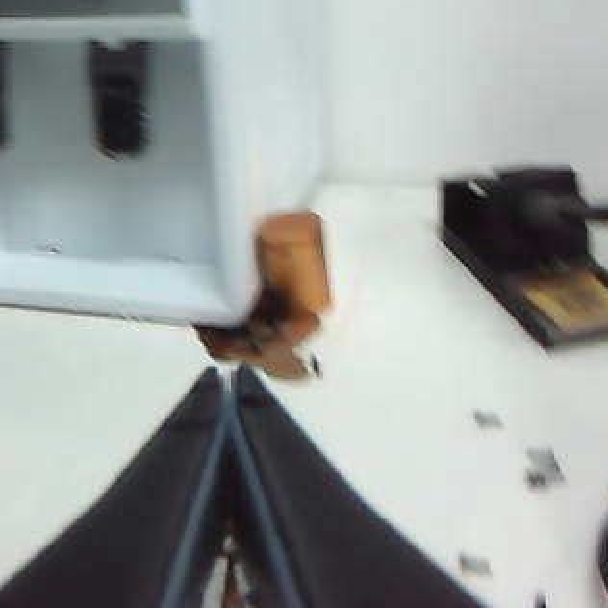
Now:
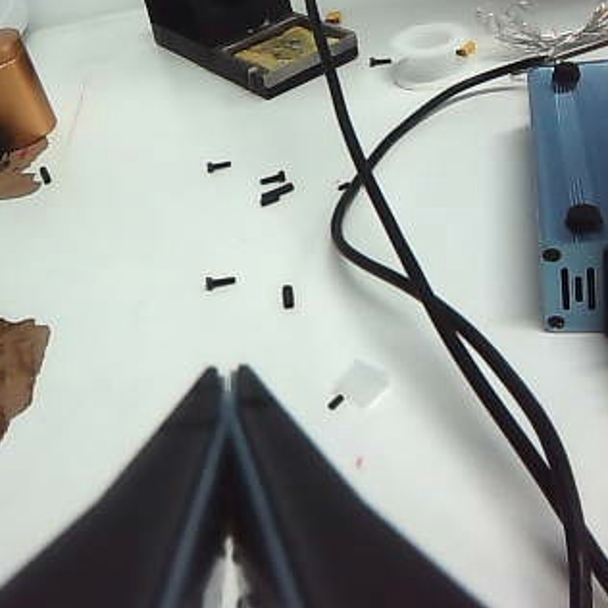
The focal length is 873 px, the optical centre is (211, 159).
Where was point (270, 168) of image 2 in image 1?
[540, 445]
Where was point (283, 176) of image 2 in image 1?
[554, 459]
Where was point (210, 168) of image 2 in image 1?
[477, 419]
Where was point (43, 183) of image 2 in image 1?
[312, 375]
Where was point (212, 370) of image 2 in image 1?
out of view
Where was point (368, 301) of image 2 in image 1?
out of view
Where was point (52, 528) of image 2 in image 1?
out of view
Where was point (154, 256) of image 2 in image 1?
[411, 508]
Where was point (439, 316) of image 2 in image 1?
out of view
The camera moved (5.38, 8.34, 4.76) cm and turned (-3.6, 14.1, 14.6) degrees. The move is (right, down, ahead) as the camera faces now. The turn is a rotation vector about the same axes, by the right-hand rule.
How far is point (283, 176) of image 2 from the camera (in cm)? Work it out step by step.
Match in image 1: (554, 459)
Lens distortion: small
Corrected for the turn = (554, 459) rotated by (3.6, -14.1, -14.6) degrees = (373, 319)
Shift in y = 319 - 176 = 143 px
Pixels from centre = 319 - 159 = 160 px
Depth = (focal length * move down - pixels from centre * move ahead) / shift = (873 * 8.34 - 160 * 4.76) / 143 = (7280.82 - 761.6) / 143 = 6519.22 / 143 = 45.6 cm
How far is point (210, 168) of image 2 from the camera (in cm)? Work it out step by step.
Match in image 1: (477, 419)
Lens distortion: small
Corrected for the turn = (477, 419) rotated by (3.6, -14.1, -14.6) degrees = (300, 305)
Shift in y = 305 - 168 = 137 px
Pixels from centre = 305 - 159 = 146 px
Depth = (focal length * move down - pixels from centre * move ahead) / shift = (873 * 8.34 - 146 * 4.76) / 137 = (7280.82 - 694.96) / 137 = 6585.86 / 137 = 48.1 cm
